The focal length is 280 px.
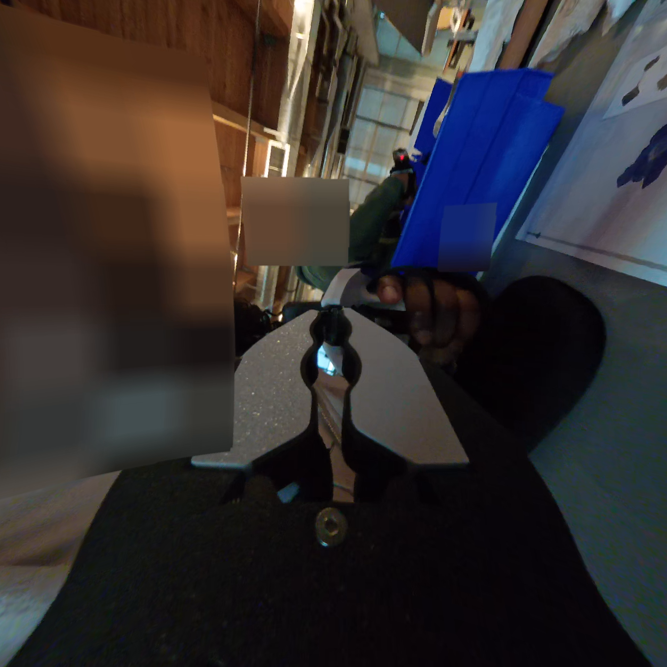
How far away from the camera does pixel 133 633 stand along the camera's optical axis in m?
0.038

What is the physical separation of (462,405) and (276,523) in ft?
0.182

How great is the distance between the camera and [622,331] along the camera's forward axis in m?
0.144

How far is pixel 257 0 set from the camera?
3.069 metres

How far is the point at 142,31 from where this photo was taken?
2415mm

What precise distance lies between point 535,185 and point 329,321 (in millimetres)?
301

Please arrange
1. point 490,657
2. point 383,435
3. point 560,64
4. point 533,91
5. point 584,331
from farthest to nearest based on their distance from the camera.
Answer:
point 560,64 > point 533,91 > point 584,331 > point 383,435 > point 490,657

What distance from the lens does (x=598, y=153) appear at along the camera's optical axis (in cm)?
20.6

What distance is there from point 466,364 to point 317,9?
5462mm

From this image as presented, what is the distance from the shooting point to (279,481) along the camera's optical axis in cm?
7.0

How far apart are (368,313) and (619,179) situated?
17.9 cm

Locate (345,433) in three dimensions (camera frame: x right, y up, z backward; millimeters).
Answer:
(3, -26, -73)

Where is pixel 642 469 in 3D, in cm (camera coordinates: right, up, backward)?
(12.8, -5.6, -11.5)

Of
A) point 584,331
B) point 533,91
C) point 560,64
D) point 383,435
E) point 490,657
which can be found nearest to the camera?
point 490,657

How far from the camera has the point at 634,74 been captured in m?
0.197

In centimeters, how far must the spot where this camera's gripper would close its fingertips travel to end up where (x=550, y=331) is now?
14.0

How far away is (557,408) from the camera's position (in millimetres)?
160

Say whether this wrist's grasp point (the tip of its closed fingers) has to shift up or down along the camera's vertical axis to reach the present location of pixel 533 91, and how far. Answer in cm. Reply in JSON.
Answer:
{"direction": "up", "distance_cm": 21.1}

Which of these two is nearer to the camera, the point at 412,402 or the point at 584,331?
the point at 412,402

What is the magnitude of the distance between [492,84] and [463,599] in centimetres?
36.5

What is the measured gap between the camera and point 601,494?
0.128 meters

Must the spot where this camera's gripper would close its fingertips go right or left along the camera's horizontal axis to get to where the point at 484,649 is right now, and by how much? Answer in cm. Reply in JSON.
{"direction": "right", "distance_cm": 2.1}

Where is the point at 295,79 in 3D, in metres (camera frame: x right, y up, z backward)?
(-0.532, 3.528, -3.880)

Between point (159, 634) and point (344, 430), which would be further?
point (344, 430)

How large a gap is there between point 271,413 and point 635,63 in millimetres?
340

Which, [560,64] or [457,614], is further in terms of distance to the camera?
[560,64]

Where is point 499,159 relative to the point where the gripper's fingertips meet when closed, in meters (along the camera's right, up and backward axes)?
(0.170, 0.166, -0.141)
